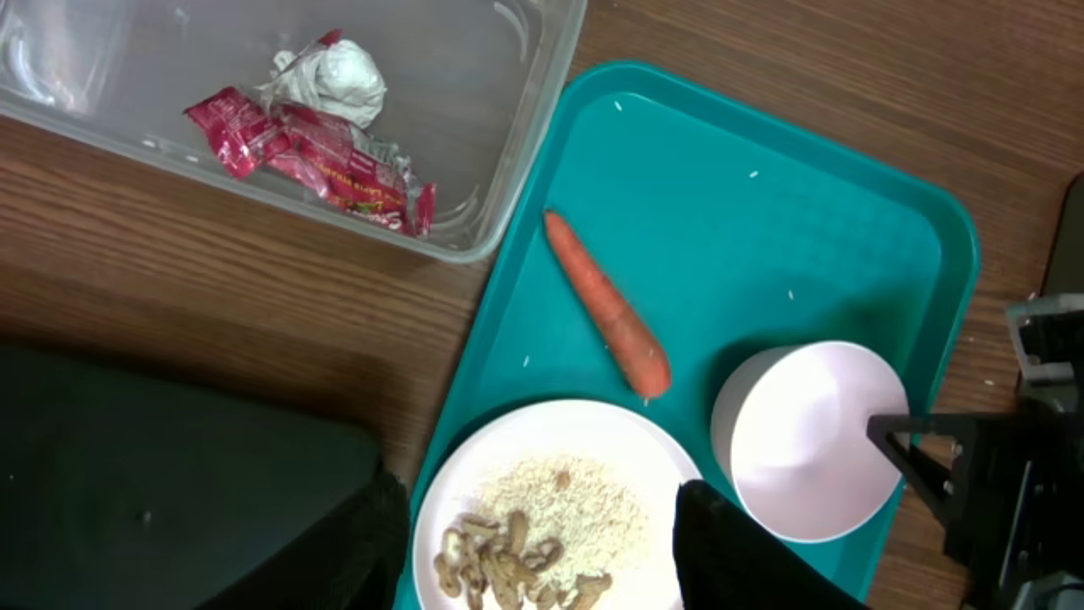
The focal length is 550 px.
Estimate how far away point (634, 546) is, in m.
0.344
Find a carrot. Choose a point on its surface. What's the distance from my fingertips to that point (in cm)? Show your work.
Where the fingertips would meet: at (538, 501), depth: about 9.5 cm
Carrot: at (637, 353), depth: about 33.0 cm
Ahead = object depth - fingertip depth = 33.0 - 9.5 = 23.5 cm
Right of the fingertips: about 5.7 cm
Down from the fingertips: about -0.6 cm
Total distance = sqrt(ahead^2 + right^2 + down^2) = sqrt(23.5^2 + 5.7^2 + (-0.6)^2) = 24.2 cm
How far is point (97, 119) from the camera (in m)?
0.314
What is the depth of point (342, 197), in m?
0.310
